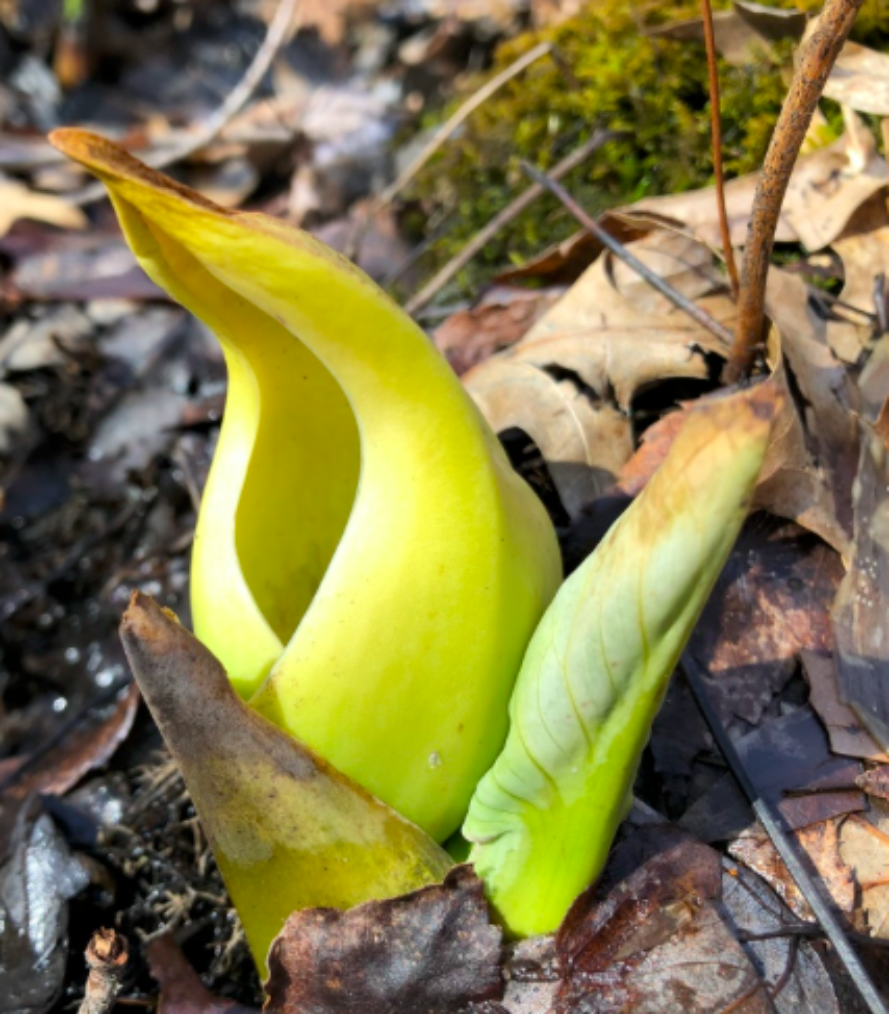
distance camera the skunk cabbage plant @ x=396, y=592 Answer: 239mm
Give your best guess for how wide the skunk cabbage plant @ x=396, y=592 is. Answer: 104mm
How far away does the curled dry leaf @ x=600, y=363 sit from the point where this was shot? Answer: 327mm
